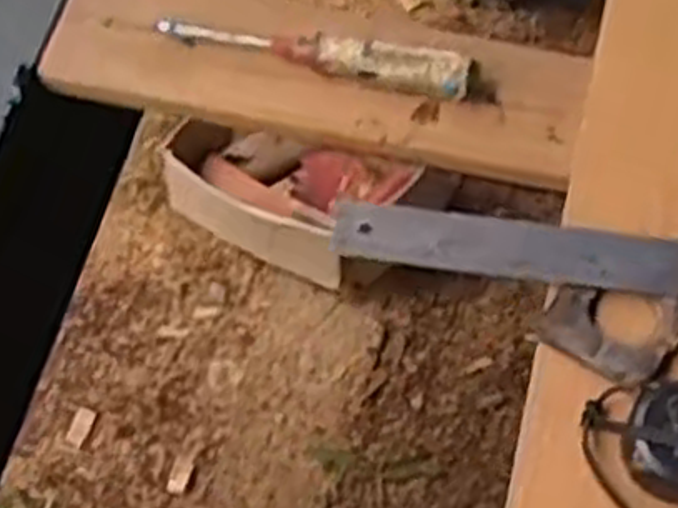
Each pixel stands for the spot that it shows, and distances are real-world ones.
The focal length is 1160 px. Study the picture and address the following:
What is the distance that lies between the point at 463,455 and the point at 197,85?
982 millimetres

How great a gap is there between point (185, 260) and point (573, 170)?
1.111 meters

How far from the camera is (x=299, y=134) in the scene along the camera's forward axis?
28.34 inches

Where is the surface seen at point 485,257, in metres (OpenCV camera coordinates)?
(0.081, 0.002, 0.639)

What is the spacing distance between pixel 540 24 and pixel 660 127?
4.279 feet

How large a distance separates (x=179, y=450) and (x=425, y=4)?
2.734 ft

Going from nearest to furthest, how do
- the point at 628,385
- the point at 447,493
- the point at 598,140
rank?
the point at 628,385
the point at 598,140
the point at 447,493

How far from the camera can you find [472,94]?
2.327 ft

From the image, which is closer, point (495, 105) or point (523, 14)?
point (495, 105)

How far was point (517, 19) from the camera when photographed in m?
1.939

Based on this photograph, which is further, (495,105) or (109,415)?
(109,415)

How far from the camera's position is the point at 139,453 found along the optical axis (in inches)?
62.90

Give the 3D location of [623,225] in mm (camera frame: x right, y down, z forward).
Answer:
(165, -16, 667)

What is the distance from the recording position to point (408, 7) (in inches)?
75.60

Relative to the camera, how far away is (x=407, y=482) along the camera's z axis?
153.8cm

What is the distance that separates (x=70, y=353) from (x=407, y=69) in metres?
1.098

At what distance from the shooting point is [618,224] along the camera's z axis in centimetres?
66.9

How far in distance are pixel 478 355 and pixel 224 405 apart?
367mm

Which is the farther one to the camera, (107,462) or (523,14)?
(523,14)

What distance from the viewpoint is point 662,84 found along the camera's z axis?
0.701m

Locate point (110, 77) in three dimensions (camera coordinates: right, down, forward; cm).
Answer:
(-14.0, -10.8, 72.3)

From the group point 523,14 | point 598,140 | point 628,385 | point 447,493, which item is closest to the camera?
point 628,385

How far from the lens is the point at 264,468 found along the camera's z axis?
1548mm
